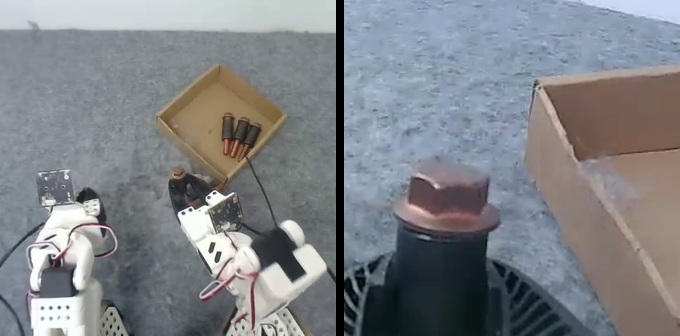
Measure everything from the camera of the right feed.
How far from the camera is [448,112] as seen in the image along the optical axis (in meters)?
0.278

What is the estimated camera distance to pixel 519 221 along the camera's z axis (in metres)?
0.217

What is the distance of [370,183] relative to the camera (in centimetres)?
22.9

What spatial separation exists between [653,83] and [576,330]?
0.502 ft

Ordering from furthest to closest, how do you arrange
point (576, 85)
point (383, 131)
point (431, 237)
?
point (383, 131) → point (576, 85) → point (431, 237)

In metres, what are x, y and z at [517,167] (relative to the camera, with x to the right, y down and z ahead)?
(0.002, 0.000, 0.244)

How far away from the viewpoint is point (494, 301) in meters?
0.114

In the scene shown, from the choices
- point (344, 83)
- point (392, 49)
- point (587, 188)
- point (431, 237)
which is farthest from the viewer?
point (392, 49)

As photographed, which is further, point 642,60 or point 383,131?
point 642,60

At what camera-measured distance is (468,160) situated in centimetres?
24.6

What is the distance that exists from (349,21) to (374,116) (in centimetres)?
12.2

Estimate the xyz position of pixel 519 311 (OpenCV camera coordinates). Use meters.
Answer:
(0.001, 0.026, 0.105)

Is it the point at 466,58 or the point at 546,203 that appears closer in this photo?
the point at 546,203

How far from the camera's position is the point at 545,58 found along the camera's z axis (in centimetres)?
33.3

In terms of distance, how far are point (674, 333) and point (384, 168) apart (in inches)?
5.45

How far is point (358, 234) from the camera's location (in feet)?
0.672

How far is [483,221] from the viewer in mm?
112

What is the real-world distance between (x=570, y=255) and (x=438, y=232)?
0.348ft

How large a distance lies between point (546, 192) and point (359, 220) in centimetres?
7.2

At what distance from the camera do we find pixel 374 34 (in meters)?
0.346

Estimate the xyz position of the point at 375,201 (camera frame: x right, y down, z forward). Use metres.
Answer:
(-0.054, 0.013, 0.220)

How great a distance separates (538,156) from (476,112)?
0.071 m
